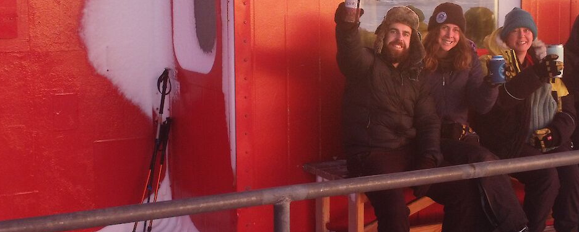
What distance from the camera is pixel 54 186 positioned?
5033mm

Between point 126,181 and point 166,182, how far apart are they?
0.24 meters

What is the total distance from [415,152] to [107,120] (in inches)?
72.4

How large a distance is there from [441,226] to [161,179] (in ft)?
5.57

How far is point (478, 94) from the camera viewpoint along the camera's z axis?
4416 mm

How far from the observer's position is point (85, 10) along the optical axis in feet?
16.3

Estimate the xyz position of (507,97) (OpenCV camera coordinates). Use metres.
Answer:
(1.11, -0.09, 4.49)

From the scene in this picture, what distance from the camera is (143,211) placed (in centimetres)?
206

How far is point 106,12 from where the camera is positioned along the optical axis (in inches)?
198

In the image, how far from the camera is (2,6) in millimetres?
4767

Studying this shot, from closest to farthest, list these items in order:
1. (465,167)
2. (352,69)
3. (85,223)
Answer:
(85,223), (465,167), (352,69)

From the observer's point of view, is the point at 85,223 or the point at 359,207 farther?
the point at 359,207

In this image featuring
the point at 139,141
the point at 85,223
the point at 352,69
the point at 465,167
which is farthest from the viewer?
the point at 139,141

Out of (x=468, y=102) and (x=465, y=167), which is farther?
(x=468, y=102)

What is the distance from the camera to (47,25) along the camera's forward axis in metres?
4.90

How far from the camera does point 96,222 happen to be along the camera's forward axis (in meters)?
2.02

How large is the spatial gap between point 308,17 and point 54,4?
1.44 m

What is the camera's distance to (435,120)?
171 inches

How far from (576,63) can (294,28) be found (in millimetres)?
1607

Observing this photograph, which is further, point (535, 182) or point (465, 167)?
point (535, 182)

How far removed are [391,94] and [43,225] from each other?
253 centimetres

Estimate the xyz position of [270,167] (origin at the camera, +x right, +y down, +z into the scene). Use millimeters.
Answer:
(-95, 264, 4567)

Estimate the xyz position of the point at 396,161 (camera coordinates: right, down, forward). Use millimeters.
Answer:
(505, 215, 4202)
